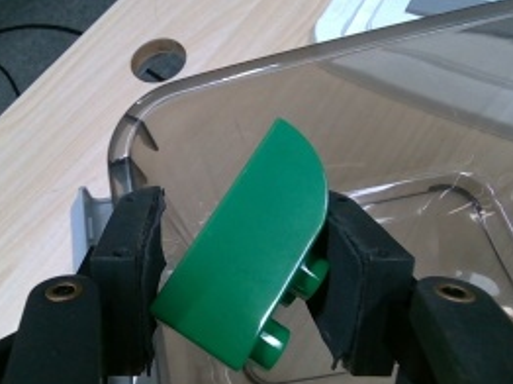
Determine the physical width of the green curved brick at pixel (249, 265). I need it in m.
approx. 0.026 meters
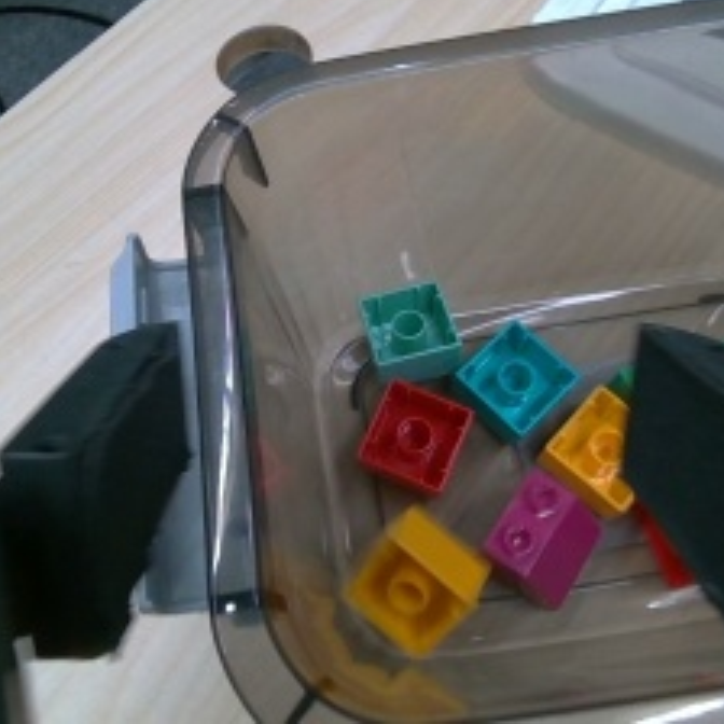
Determine the physical width of the orange toy brick at pixel (415, 586). I need it in m.
approx. 0.034 meters
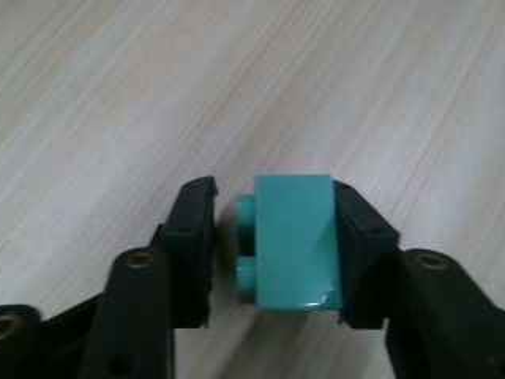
Determine the physical width of the teal toy brick at pixel (289, 273). I need it in m.
approx. 0.019 meters
